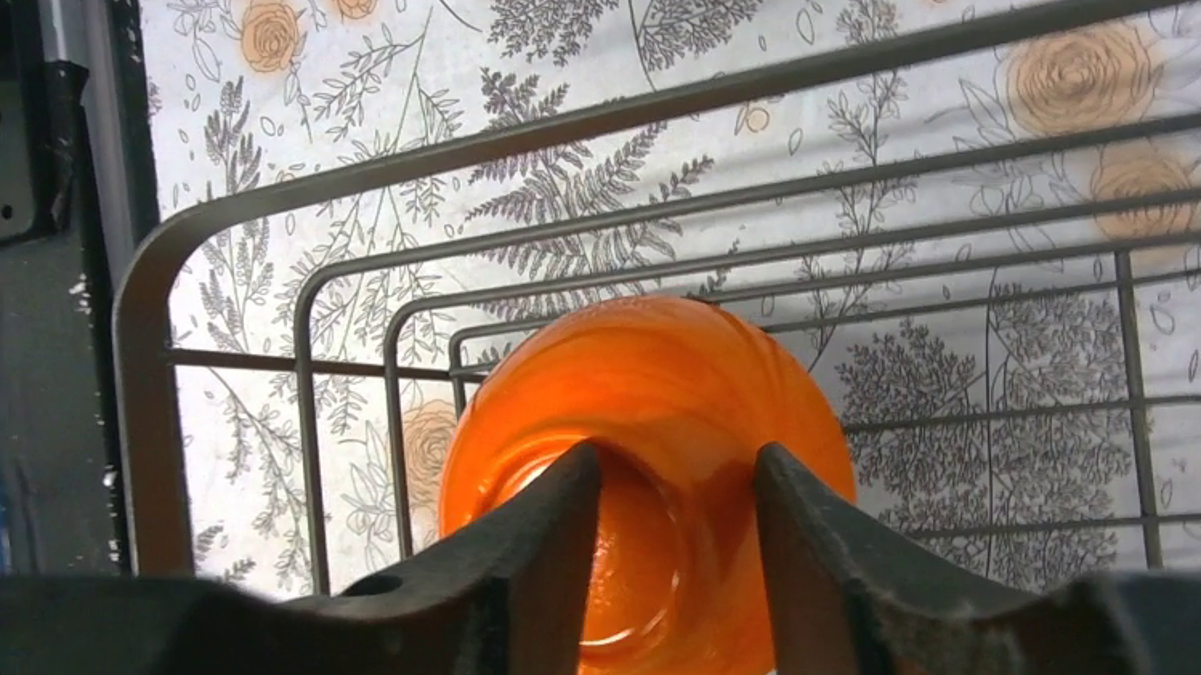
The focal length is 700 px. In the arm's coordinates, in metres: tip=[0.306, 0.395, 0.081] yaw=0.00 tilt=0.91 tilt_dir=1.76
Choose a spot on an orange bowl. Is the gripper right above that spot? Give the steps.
Orange bowl: pixel (651, 379)
Where the gripper would land: (676, 457)
Gap right in the image ~ -0.004 m
Gap up in the image ~ 0.017 m
Image right, in the arm's axes = (cos(yaw), sin(yaw)) = (cos(0.00), sin(0.00)) = (1.000, 0.000)
Image up, in the arm's axes = (-sin(yaw), cos(yaw)) = (0.000, 1.000)
Move = gap right * image right + gap up * image up = -0.004 * (1.000, 0.000) + 0.017 * (0.000, 1.000) = (-0.004, 0.017) m
Target = tip + move = (0.306, 0.395) + (-0.004, 0.017) = (0.302, 0.412) m
Distance to move = sqrt((-0.004)**2 + 0.017**2) = 0.017 m
Lined up (within 0.02 m)? 0.017 < 0.02, so yes
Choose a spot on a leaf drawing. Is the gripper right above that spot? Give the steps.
Leaf drawing: pixel (571, 183)
Where the gripper would land: (676, 457)
Gap right in the image ~ -0.055 m
Gap up in the image ~ 0.084 m
Image right, in the arm's axes = (cos(yaw), sin(yaw)) = (cos(0.00), sin(0.00)) = (1.000, 0.000)
Image up, in the arm's axes = (-sin(yaw), cos(yaw)) = (0.000, 1.000)
Move = gap right * image right + gap up * image up = -0.055 * (1.000, 0.000) + 0.084 * (0.000, 1.000) = (-0.055, 0.084) m
Target = tip + move = (0.306, 0.395) + (-0.055, 0.084) = (0.251, 0.479) m
Distance to move = sqrt((-0.055)**2 + 0.084**2) = 0.100 m
Lined up (within 0.02 m)? 0.100 >= 0.02, so no
